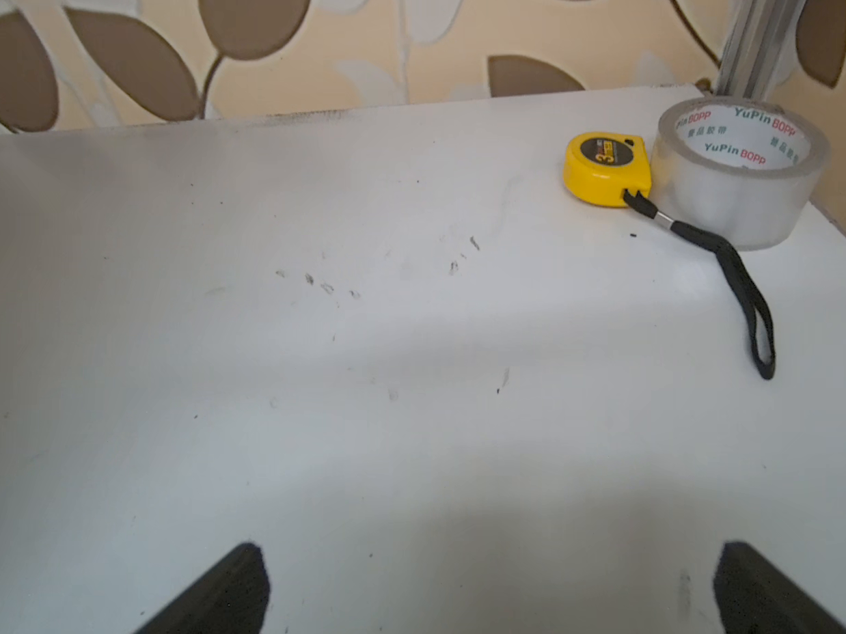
Along the gripper's pointing direction, the yellow tape measure at [606, 167] lies ahead of the fingertips by 23.1 centimetres.
The left-right offset of the yellow tape measure at [606, 167] with respect to the end effector is 7.2 centimetres to the right.
